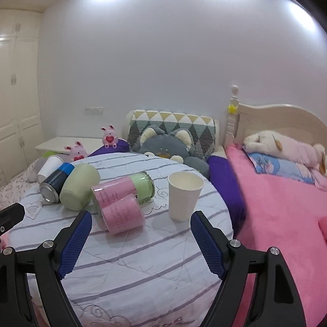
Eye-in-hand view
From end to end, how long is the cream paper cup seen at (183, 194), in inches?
~4.1 in
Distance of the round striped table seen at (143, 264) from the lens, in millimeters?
~218 mm
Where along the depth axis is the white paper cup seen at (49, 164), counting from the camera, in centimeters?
~39.7 cm
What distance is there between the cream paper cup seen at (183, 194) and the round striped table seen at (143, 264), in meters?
~0.137 m
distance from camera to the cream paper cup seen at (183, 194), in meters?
~0.264 m
